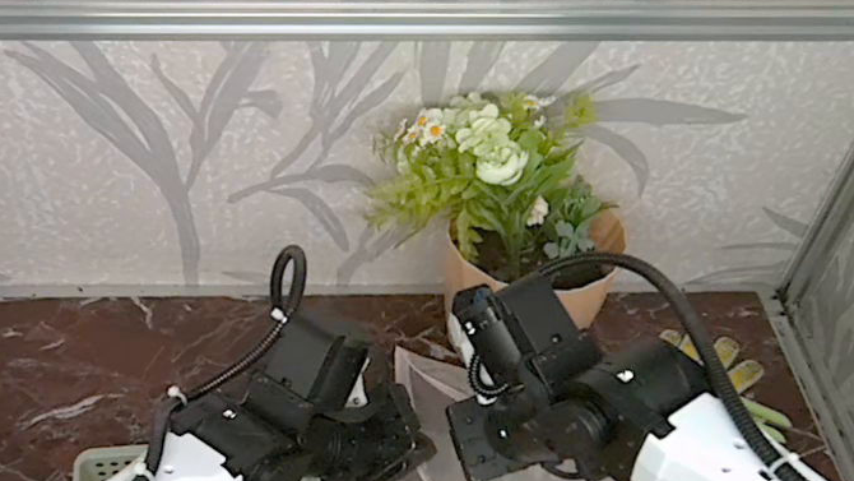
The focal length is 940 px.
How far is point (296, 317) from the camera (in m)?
0.664
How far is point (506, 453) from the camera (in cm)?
70.7
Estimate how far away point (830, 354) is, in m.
1.210
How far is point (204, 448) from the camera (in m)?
0.602
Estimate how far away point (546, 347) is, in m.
0.611
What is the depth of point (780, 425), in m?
1.091
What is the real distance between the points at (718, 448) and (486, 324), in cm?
17.2
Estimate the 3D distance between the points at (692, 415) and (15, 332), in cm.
88.0
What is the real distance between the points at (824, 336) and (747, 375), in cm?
17.2
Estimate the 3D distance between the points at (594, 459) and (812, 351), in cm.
82.2
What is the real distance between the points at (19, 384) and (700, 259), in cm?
89.3
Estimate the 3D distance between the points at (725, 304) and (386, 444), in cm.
70.1
